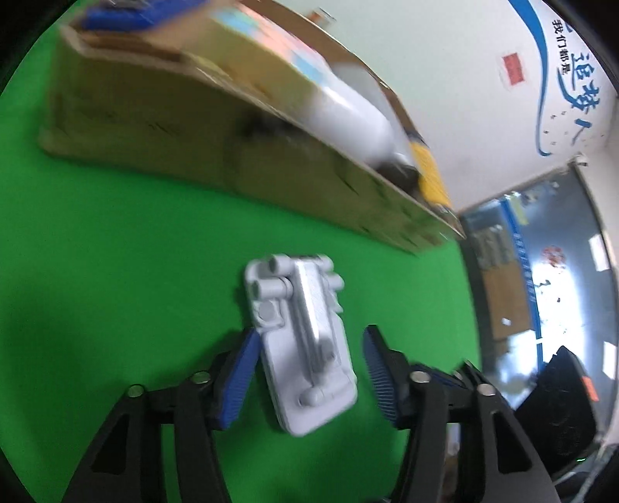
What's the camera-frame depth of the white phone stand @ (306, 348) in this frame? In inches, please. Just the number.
4.7
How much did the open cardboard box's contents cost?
Can't tell from the photo.
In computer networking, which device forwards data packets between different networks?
A router.
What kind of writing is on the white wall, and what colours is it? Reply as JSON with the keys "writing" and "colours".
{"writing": "Chinese characters", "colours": ["blue", "black"]}
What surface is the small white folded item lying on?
It is lying on a plain, bright green surface.
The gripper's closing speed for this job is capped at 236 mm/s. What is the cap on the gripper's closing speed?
The gripper's closing speed is capped at 236 mm/s.
